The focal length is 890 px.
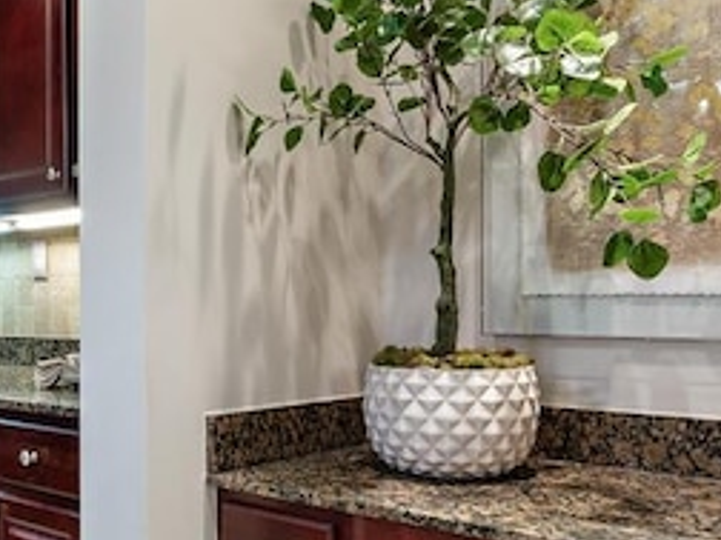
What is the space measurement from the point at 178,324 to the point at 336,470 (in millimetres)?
381

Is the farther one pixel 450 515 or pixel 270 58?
pixel 270 58

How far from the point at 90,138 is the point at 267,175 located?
0.33m

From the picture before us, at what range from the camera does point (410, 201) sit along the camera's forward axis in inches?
76.0

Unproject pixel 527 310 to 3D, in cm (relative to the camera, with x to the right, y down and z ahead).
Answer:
(31, 8, 177)

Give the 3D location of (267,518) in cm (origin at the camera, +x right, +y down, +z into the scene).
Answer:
(-16, 42, 148)

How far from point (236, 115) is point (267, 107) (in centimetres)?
8

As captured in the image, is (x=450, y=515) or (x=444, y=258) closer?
(x=450, y=515)

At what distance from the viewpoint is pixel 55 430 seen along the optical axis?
1.75 metres

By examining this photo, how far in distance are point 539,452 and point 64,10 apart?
1.52 metres

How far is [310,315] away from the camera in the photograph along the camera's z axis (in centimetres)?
177

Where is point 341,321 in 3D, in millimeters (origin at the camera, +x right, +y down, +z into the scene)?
(-46, 109, 1848)

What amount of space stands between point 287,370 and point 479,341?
0.40 metres

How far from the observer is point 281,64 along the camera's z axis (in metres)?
1.74

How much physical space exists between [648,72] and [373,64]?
42 centimetres

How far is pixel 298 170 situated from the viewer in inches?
68.9

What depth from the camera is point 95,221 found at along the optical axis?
1551 millimetres

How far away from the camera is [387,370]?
1.53 metres

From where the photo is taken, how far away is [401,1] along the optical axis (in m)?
1.50

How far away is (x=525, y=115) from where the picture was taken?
1465mm

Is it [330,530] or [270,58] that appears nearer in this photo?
[330,530]
